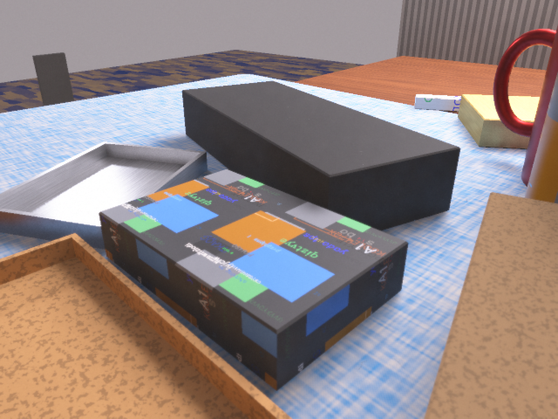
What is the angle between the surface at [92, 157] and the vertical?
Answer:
1°
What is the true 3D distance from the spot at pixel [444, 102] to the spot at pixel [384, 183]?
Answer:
278 millimetres
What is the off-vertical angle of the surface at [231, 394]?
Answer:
1°
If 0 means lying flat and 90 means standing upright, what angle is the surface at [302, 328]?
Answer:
90°
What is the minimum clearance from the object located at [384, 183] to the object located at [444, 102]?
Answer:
151 millimetres
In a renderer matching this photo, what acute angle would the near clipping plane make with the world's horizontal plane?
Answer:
64°
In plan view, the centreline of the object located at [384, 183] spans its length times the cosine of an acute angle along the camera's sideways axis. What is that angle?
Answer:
61°
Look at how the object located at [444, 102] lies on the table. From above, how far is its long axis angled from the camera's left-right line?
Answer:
15°
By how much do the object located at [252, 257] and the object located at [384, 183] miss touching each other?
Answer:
5 millimetres
